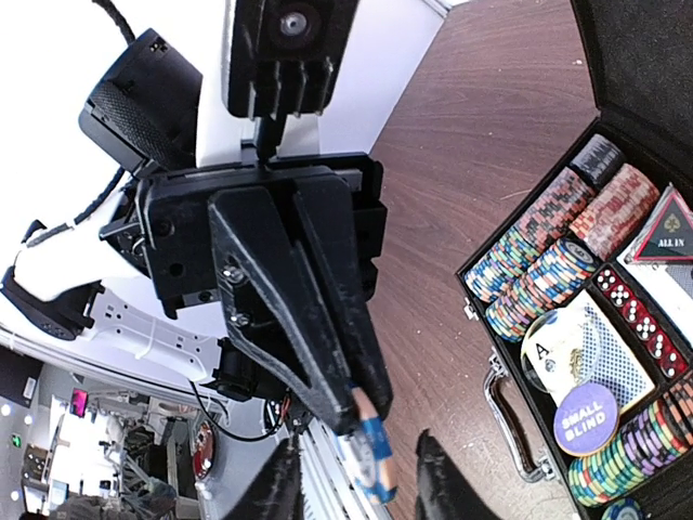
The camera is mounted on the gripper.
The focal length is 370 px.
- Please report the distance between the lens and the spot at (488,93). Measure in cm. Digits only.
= 43
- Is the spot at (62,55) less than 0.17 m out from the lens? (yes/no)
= No
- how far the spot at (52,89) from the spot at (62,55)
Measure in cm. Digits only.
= 6
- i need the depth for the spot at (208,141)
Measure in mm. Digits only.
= 130
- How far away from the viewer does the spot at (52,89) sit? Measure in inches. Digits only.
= 16
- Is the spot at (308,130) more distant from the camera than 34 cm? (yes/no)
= No
